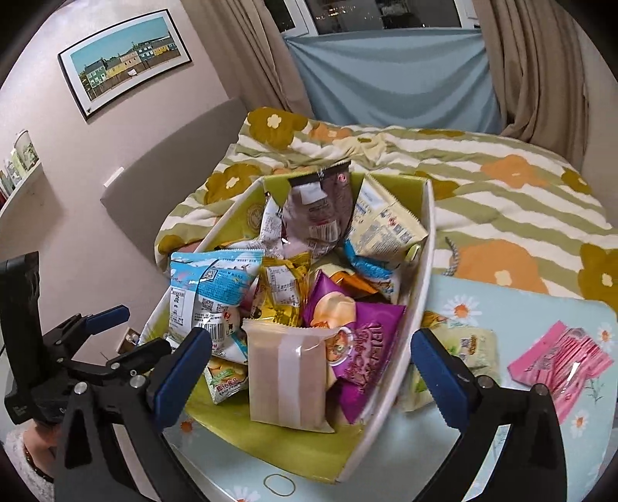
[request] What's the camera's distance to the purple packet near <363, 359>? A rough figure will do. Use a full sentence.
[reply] From the viewpoint of this photo, the purple packet near <363, 359> is 19cm away.
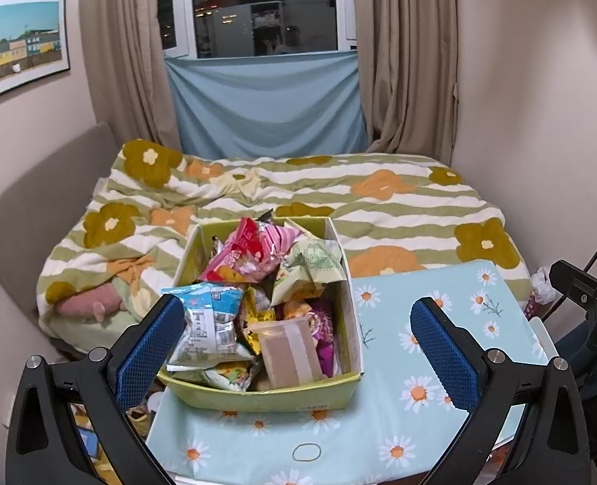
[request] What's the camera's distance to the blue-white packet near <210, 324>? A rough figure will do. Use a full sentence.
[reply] From the viewpoint of this photo, the blue-white packet near <210, 324> is 30cm away.
